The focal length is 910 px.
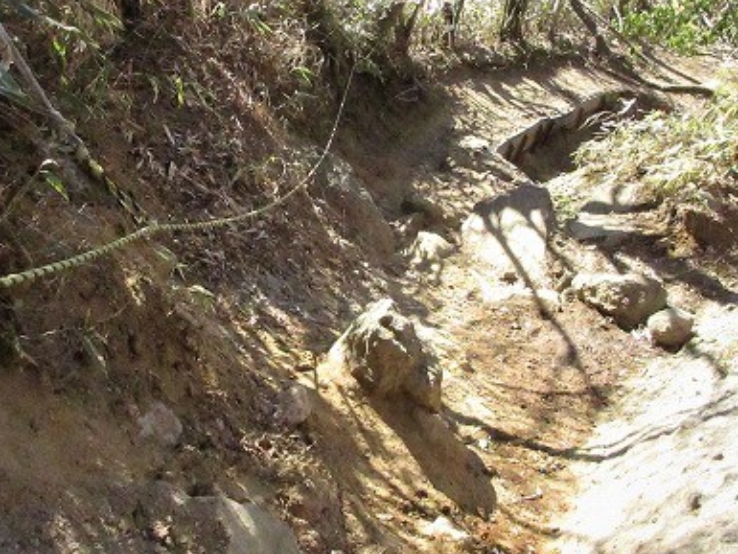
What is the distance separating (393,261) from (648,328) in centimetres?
153

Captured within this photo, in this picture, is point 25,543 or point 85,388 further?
point 85,388

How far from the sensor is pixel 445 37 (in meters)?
9.77

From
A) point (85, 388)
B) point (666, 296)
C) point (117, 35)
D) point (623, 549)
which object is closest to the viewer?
point (85, 388)

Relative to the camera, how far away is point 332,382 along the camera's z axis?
3.57 m

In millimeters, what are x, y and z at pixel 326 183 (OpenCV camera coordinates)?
(-263, -586, 5631)

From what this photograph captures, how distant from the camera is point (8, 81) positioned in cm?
196

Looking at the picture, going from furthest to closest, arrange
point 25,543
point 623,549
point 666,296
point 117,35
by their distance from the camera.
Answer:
point 666,296 → point 117,35 → point 623,549 → point 25,543

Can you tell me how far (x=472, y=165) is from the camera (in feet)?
24.4

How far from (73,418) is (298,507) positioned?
788 millimetres

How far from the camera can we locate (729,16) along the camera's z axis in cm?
880

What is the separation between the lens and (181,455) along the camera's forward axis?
2.57 metres

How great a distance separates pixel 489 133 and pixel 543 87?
252 centimetres

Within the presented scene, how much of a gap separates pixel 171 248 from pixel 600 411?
216 cm

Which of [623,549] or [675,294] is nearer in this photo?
[623,549]

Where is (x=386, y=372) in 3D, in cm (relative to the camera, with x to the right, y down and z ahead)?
(6, 36, 353)

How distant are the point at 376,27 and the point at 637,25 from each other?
13.7 feet

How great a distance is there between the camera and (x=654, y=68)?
1292 centimetres

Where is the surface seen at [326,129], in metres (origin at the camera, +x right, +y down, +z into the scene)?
(-0.30, -1.06, 6.48)

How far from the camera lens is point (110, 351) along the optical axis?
8.47ft

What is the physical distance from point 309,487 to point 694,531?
1180mm

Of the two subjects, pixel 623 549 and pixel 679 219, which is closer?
pixel 623 549

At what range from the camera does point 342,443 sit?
3.24 meters
